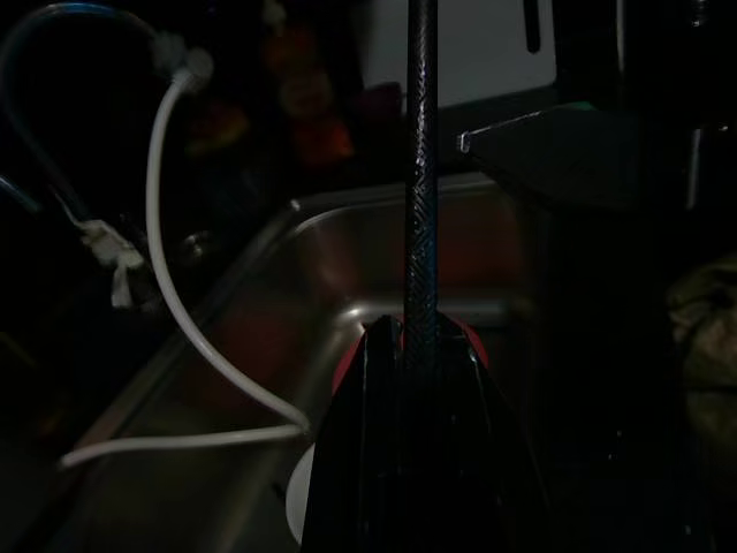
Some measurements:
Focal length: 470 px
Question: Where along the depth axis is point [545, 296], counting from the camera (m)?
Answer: 0.368 m

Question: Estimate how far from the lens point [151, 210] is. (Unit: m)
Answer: 0.418 m

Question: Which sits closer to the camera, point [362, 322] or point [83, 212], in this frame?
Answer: point [83, 212]

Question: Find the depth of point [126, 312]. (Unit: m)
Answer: 0.537 m

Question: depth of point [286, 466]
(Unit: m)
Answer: 0.549 m

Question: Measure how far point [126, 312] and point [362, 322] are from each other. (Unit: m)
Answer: 0.316 m

